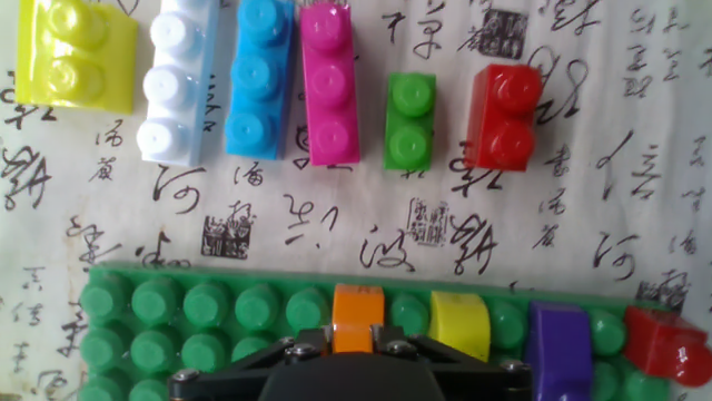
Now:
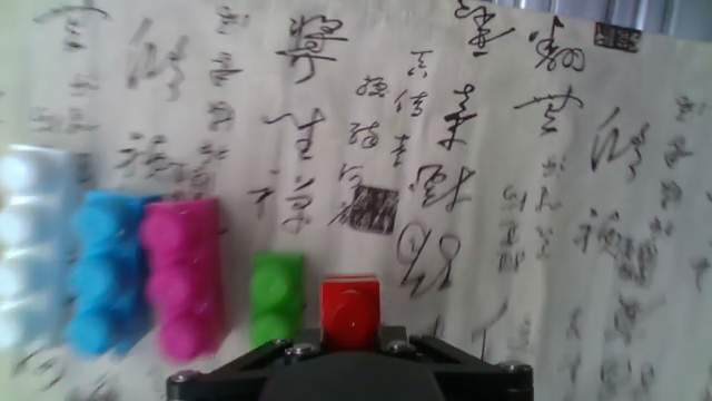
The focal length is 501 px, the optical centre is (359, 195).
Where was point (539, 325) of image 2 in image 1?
[666, 151]
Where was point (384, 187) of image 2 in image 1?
[514, 11]
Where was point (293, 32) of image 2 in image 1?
out of view
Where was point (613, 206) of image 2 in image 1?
out of view
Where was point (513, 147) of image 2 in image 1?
out of view
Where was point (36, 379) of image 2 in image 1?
[177, 204]
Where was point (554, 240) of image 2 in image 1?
[682, 63]
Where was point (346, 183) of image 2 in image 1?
[477, 6]
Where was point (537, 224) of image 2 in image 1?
[666, 47]
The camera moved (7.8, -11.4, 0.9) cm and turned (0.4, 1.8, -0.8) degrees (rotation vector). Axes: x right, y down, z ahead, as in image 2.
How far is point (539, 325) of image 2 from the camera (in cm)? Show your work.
Match in image 1: (666, 151)
Lens distortion: small
With the camera's turn undone = (666, 151) rotated by (-0.4, -1.8, 0.8) degrees = (645, 159)
Shift in y = 159 - 325 = -166 px
Pixels from centre = 159 - 195 = -36 px
Depth = (focal length × move down - pixels from centre × move ahead) / shift = (501 × (-11.4) - (-36) × 0.9) / (-166) = (-5711.4 - (-32.4)) / (-166) = -5679 / (-166) = 34.2 cm
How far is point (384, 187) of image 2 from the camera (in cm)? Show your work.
Match in image 1: (514, 11)
Lens distortion: small
With the camera's turn undone = (514, 11) rotated by (-0.4, -1.8, 0.8) degrees = (499, 19)
Shift in y = 19 - 187 = -168 px
Pixels from centre = 19 - 195 = -176 px
Depth = (focal length × move down - pixels from centre × move ahead) / shift = (501 × (-11.4) - (-176) × 0.9) / (-168) = (-5711.4 - (-158.4)) / (-168) = -5553 / (-168) = 33.1 cm
